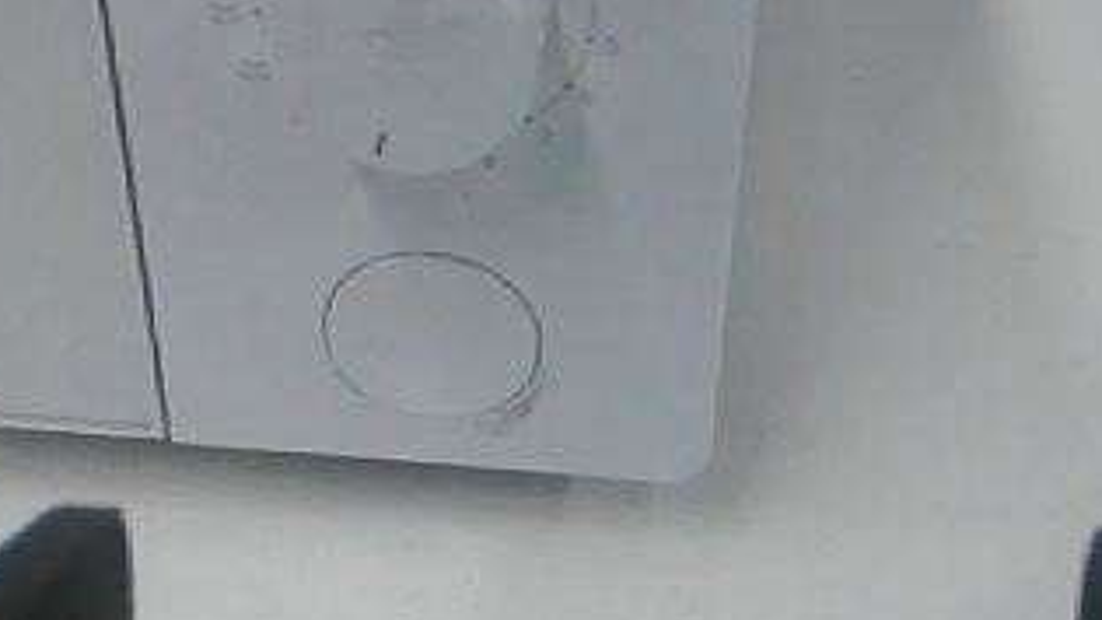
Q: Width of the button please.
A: 3.5 centimetres.
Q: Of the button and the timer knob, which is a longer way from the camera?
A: The button.
